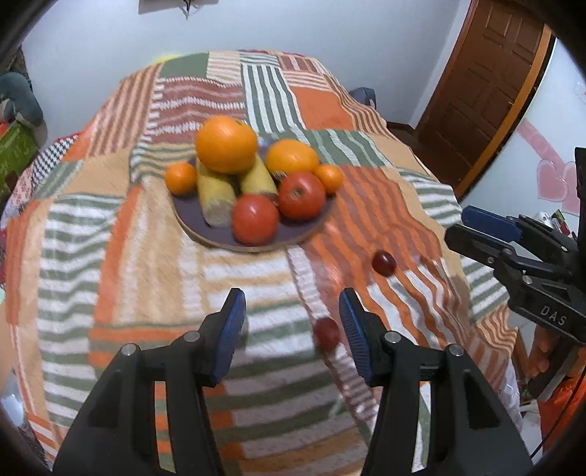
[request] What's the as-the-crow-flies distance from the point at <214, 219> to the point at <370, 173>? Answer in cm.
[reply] 23.0 cm
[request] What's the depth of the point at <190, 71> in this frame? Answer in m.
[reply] 0.358 m
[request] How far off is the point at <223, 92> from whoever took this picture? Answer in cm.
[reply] 38.6 cm
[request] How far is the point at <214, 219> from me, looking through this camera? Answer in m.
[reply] 0.211 m
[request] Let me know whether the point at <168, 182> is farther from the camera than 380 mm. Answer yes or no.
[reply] No
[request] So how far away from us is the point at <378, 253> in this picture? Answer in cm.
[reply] 20.9 cm
